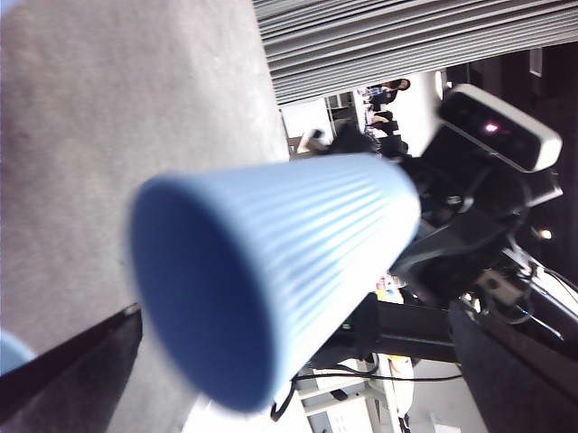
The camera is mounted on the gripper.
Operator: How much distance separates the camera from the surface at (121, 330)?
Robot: 0.110 metres, roughly.
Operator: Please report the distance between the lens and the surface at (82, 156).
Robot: Maybe 0.279 metres.
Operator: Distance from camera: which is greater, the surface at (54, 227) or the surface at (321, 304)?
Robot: It would be the surface at (54, 227).
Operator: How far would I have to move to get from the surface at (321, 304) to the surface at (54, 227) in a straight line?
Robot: Estimated: 0.205 metres.
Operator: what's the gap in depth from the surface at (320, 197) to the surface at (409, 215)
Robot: The surface at (409, 215) sits 0.060 metres further back.
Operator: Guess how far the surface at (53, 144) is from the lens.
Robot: The surface at (53, 144) sits about 0.256 metres away.
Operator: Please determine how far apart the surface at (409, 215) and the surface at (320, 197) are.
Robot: About 0.075 metres apart.
